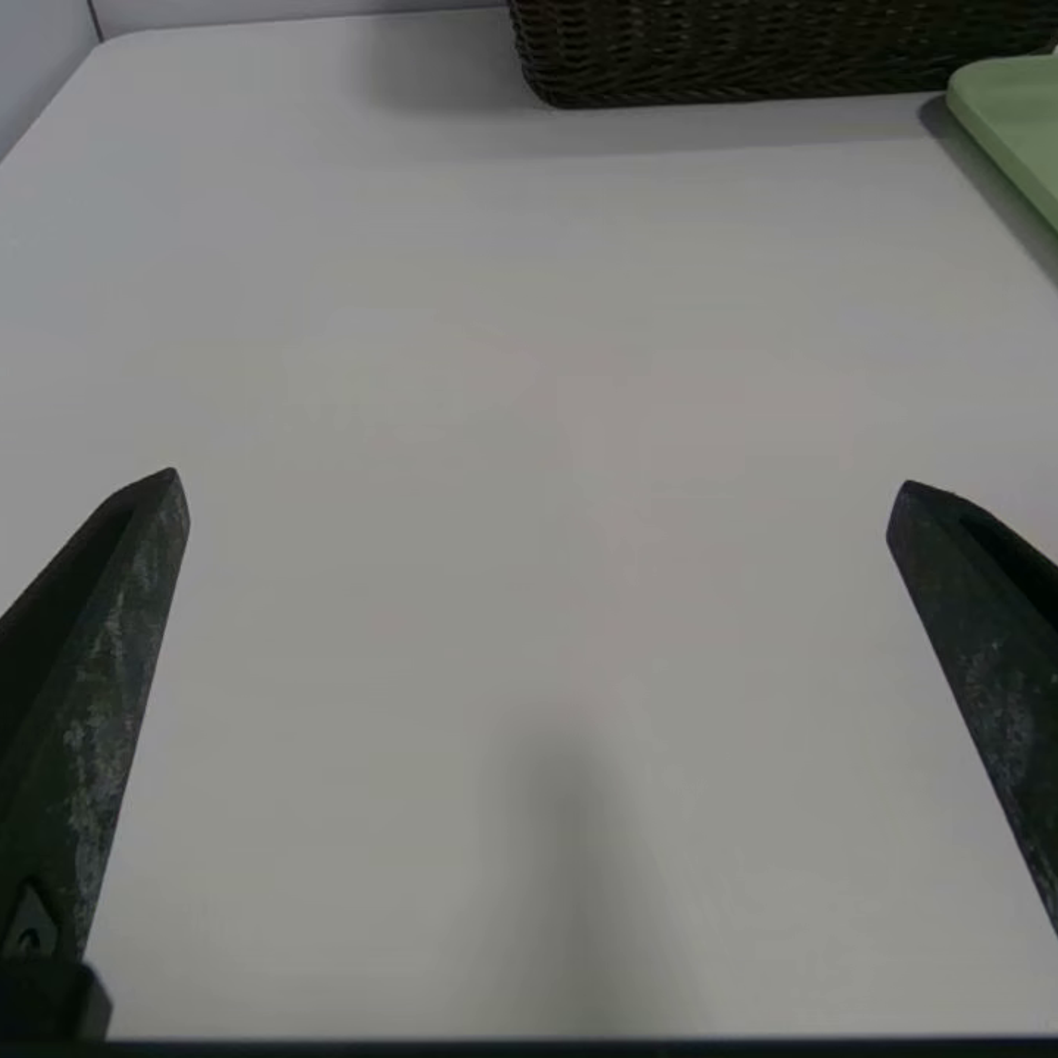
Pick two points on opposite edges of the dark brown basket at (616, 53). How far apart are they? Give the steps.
Actual span ~ 22.4 cm
Opposite edges: (520, 53), (1029, 53)
Span in the image = 1029 - 520 = 509 px
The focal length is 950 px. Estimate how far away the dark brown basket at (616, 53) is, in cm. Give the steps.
Depth = focal length * actual span / span in the image = 950 * 22.4 / 509 = 41.8 cm
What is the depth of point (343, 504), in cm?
26.0
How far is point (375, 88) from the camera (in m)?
0.474
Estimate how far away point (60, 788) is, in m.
0.083
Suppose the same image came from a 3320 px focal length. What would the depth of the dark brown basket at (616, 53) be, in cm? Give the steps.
Depth = focal length * actual span / span in the image = 3320 * 22.4 / 509 = 146.1 cm
